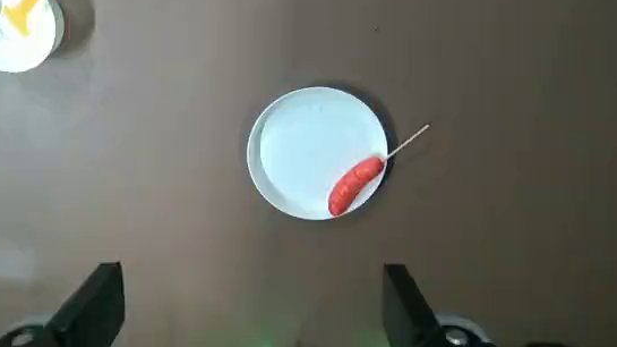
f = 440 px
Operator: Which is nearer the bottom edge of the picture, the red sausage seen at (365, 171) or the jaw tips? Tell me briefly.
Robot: The jaw tips are closer to the bottom edge than the red sausage seen at (365, 171).
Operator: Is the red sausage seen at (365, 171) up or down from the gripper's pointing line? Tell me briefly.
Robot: Move the gripper down.
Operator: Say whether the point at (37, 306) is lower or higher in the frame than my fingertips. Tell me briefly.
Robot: The point at (37, 306) is lower in the frame.
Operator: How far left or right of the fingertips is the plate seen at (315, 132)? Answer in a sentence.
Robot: The side offset from the fingertips to the plate seen at (315, 132) works out to 5.3 cm to the right.
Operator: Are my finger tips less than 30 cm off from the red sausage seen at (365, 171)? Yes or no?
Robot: no
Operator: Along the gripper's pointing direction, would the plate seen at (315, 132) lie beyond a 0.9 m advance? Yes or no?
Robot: no
